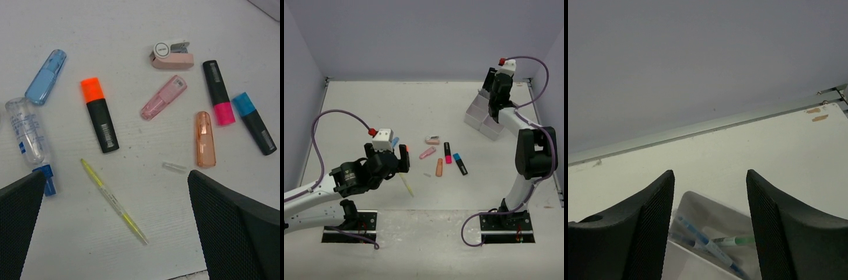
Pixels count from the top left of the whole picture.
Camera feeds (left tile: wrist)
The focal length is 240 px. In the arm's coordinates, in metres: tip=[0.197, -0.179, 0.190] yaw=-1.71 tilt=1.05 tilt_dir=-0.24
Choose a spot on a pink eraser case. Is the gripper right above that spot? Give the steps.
Pink eraser case: at (172, 55)
Spot straight below the gripper: (95, 194)
Offset right in the picture ≈ 0.103 m
Offset up in the picture ≈ 0.199 m
Picture right, in the arm's axes = (cos(yaw), sin(yaw)) = (cos(-1.71), sin(-1.71)) = (-0.139, -0.990)
Picture up, in the arm's axes = (-sin(yaw), cos(yaw)) = (0.990, -0.139)
Move = offset right × picture right + offset up × picture up = 0.103 × (-0.139, -0.990) + 0.199 × (0.990, -0.139) = (0.183, -0.130) m
New position = tip + move = (0.197, -0.179) + (0.183, -0.130) = (0.380, -0.309) m
Length of the move = √(0.183² + (-0.130)²) = 0.224 m
Lined up (within 0.02 m)? 0.224 ≥ 0.02, so no
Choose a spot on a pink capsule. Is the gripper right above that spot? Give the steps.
Pink capsule: at (163, 97)
Spot straight below the gripper: (95, 194)
Offset right in the picture ≈ 0.094 m
Offset up in the picture ≈ 0.139 m
Picture right, in the arm's axes = (cos(yaw), sin(yaw)) = (cos(-1.71), sin(-1.71)) = (-0.139, -0.990)
Picture up, in the arm's axes = (-sin(yaw), cos(yaw)) = (0.990, -0.139)
Move = offset right × picture right + offset up × picture up = 0.094 × (-0.139, -0.990) + 0.139 × (0.990, -0.139) = (0.125, -0.112) m
New position = tip + move = (0.197, -0.179) + (0.125, -0.112) = (0.322, -0.291) m
Length of the move = √(0.125² + (-0.112)²) = 0.168 m
Lined up (within 0.02 m)? 0.168 ≥ 0.02, so no
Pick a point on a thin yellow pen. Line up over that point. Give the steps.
Thin yellow pen: at (113, 201)
Spot straight below the gripper: (95, 194)
Offset right in the picture ≈ 0.025 m
Offset up in the picture ≈ -0.010 m
Picture right, in the arm's axes = (cos(yaw), sin(yaw)) = (cos(-1.71), sin(-1.71)) = (-0.139, -0.990)
Picture up, in the arm's axes = (-sin(yaw), cos(yaw)) = (0.990, -0.139)
Move = offset right × picture right + offset up × picture up = 0.025 × (-0.139, -0.990) + (-0.010) × (0.990, -0.139) = (-0.013, -0.023) m
New position = tip + move = (0.197, -0.179) + (-0.013, -0.023) = (0.184, -0.202) m
Length of the move = √((-0.013)² + (-0.023)²) = 0.026 m
Lined up to begin with (within 0.02 m)? 0.026 ≥ 0.02, so no
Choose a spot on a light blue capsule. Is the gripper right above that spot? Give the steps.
Light blue capsule: at (46, 77)
Spot straight below the gripper: (95, 194)
Offset right in the picture ≈ -0.071 m
Offset up in the picture ≈ 0.153 m
Picture right, in the arm's axes = (cos(yaw), sin(yaw)) = (cos(-1.71), sin(-1.71)) = (-0.139, -0.990)
Picture up, in the arm's axes = (-sin(yaw), cos(yaw)) = (0.990, -0.139)
Move = offset right × picture right + offset up × picture up = -0.071 × (-0.139, -0.990) + 0.153 × (0.990, -0.139) = (0.161, 0.049) m
New position = tip + move = (0.197, -0.179) + (0.161, 0.049) = (0.358, -0.130) m
Length of the move = √(0.161² + 0.049²) = 0.168 m
Lined up (within 0.02 m)? 0.168 ≥ 0.02, so no
